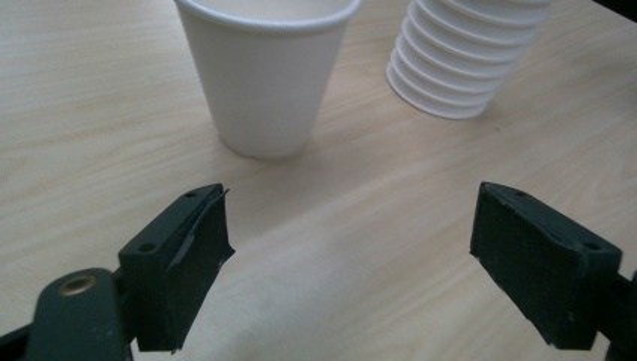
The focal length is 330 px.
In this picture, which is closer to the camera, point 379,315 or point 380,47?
point 379,315

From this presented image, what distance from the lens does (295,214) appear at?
18.3 cm

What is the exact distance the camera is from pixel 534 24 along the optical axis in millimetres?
204

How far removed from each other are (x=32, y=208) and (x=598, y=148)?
1.270ft

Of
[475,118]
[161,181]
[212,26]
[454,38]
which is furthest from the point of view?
[475,118]

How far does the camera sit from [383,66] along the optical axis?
287mm

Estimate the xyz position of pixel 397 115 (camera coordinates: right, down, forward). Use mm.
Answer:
(60, -50, 250)

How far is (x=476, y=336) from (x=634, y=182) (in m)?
0.197

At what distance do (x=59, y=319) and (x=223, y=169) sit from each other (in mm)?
144

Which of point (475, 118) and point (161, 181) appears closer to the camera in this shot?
point (161, 181)

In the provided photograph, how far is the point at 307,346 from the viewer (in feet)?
0.471

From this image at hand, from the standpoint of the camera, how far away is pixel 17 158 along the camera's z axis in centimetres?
17.8

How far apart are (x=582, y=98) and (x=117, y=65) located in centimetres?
40.3

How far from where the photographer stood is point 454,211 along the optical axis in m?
0.202

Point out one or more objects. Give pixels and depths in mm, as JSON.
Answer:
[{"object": "single cup", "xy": [265, 71], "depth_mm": 145}]

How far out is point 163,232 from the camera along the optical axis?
0.233 feet

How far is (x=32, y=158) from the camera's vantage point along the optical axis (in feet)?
0.588

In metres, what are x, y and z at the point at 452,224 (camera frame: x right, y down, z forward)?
(0.080, 0.026, 0.195)
